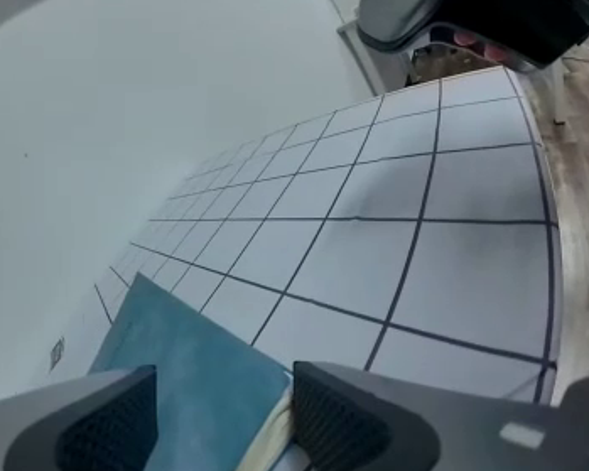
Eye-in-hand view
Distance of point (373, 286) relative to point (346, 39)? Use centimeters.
Around 148.2 cm, point to point.
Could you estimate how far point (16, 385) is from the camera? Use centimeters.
About 26.6 cm.
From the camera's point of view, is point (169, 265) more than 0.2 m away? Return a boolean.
True
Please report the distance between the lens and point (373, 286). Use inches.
Maybe 4.9 in.
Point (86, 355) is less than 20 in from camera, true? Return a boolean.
True
